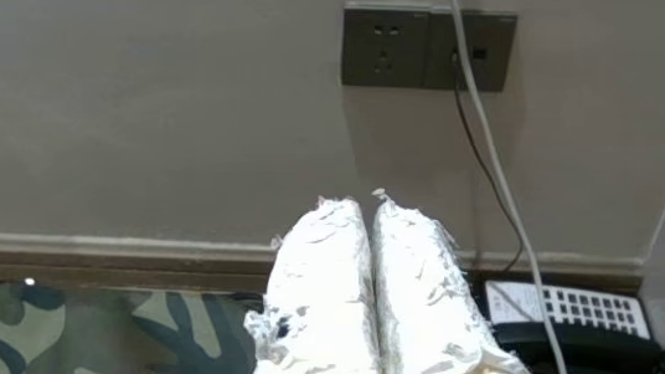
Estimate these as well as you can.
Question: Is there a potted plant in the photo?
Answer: No, there isn't.

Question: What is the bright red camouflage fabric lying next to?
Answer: The camouflage isn't red; it's green, dark and pale, and it's next to the gripper's wrapped fingers.

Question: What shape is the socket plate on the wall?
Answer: It is a wide rectangle.

Question: Let me check the distance from the telephone at (581, 343) to the point at (573, 36). Use centimetres.
Answer: 34.3 cm

